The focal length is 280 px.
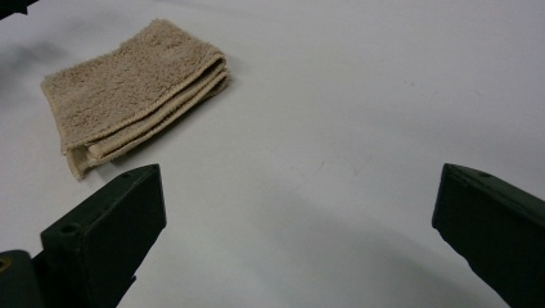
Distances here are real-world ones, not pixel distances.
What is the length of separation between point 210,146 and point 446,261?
0.139 m

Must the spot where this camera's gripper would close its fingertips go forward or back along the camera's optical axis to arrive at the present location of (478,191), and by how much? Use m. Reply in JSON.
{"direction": "back", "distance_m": 0.040}

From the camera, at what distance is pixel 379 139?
0.506 ft

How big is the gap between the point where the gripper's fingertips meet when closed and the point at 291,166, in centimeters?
4.5

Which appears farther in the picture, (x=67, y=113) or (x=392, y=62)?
(x=67, y=113)

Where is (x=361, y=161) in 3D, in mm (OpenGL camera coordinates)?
(48, -4, -149)

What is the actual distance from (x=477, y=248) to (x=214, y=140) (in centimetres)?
14.8

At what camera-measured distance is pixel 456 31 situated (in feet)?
0.629

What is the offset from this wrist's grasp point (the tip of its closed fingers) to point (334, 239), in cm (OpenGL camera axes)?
(2.0, -3.3, -1.5)

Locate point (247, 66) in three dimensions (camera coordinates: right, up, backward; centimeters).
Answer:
(-2.0, 7.1, -22.5)

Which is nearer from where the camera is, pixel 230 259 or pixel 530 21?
pixel 230 259

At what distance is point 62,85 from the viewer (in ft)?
0.782

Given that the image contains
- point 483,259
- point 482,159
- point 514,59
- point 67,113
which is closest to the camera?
point 483,259

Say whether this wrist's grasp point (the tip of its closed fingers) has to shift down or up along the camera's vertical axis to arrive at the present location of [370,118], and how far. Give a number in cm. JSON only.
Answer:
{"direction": "up", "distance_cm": 2.7}

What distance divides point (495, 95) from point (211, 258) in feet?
0.576

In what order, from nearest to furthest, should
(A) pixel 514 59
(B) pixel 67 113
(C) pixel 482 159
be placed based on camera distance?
1. (C) pixel 482 159
2. (A) pixel 514 59
3. (B) pixel 67 113

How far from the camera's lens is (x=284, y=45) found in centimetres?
22.9

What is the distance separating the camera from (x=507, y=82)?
157 millimetres

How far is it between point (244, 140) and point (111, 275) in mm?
119

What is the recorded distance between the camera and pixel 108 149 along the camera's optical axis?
7.12 inches

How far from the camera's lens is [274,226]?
13.8cm

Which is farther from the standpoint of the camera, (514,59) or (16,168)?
(16,168)

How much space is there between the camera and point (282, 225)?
138 millimetres

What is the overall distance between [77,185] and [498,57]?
283 millimetres

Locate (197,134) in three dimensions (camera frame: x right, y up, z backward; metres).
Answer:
(-0.051, 0.014, -0.191)

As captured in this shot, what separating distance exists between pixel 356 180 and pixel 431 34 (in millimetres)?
132

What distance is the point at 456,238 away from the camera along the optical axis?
8.0 cm
